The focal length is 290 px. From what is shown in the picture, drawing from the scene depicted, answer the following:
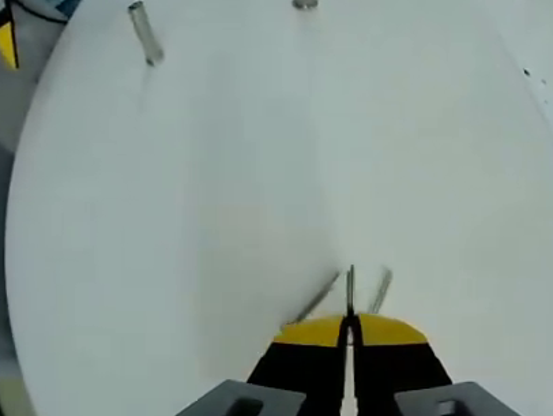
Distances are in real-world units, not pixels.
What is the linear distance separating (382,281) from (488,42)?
0.301 m

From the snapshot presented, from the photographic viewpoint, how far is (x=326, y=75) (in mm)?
208

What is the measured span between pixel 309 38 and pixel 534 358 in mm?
336

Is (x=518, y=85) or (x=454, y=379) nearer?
(x=454, y=379)

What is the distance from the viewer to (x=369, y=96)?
20.2cm

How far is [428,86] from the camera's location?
0.204 metres

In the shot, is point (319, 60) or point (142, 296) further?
point (319, 60)

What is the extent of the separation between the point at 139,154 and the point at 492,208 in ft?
0.879

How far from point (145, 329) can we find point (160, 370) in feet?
0.091

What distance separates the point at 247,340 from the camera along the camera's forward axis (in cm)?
15.9

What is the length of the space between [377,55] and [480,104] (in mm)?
105

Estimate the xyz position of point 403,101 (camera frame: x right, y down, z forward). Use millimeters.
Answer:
(98, -85, 200)

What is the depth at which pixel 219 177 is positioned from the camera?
0.613 feet

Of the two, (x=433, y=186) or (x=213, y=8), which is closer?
(x=433, y=186)

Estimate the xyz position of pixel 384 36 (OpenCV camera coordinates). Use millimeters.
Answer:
(95, -162, 222)

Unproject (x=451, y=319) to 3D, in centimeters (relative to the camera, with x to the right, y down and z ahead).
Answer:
(11.0, 7.7, 15.4)

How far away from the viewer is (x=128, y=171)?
0.627 feet

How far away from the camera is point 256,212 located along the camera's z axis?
0.590 ft

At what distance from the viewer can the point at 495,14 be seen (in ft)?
0.806

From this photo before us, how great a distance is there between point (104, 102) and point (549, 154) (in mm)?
424

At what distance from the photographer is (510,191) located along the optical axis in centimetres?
17.6
